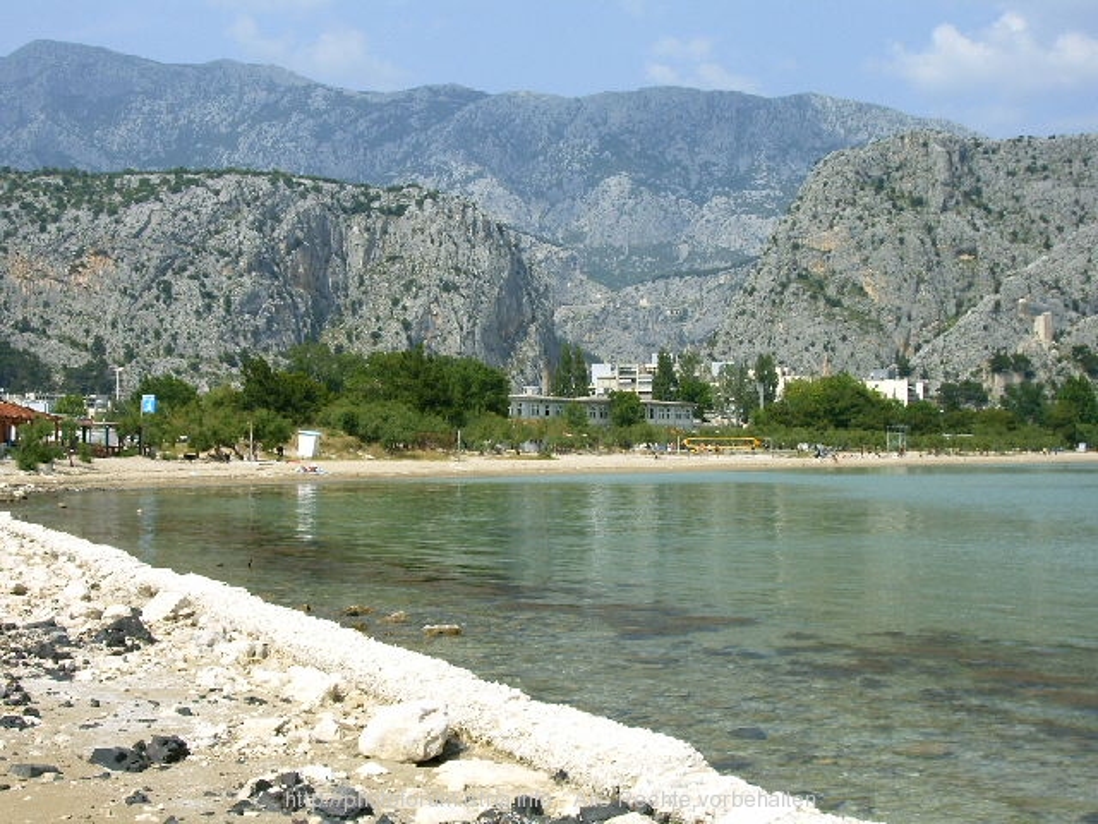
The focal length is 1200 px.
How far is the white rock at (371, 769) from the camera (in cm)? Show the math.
Endpoints: (354, 770), (389, 770)
Real size ≈ 26.7 cm
Size in pixels = 389 - 354 = 35 px
Distance = focal length * real size / size in pixels = 1200 * 26.7 / 35 = 915.4 cm
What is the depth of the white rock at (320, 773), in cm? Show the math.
Endpoints: (299, 774), (338, 774)
Real size ≈ 29.5 cm
Size in pixels = 338 - 299 = 39 px
Distance = focal length * real size / size in pixels = 1200 * 29.5 / 39 = 907.7 cm
